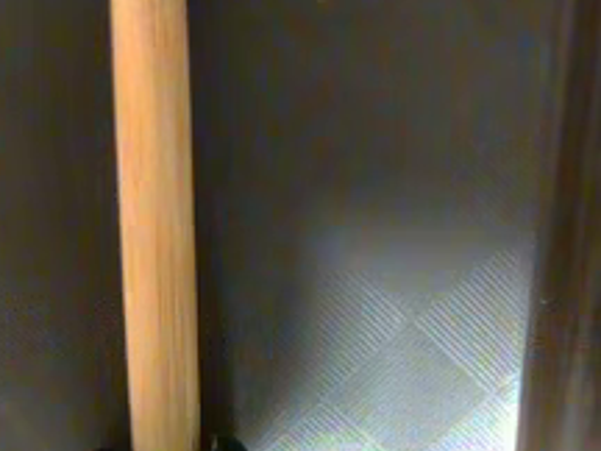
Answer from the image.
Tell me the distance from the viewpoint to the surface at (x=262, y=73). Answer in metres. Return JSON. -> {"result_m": 0.087}
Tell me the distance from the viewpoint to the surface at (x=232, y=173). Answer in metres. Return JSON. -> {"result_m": 0.090}
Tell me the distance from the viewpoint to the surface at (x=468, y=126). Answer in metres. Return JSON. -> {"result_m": 0.091}
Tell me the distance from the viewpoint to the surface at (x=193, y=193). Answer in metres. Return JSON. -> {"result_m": 0.090}
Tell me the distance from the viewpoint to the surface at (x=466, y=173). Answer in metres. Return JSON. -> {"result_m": 0.092}
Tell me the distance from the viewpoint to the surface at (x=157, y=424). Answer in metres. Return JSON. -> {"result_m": 0.093}
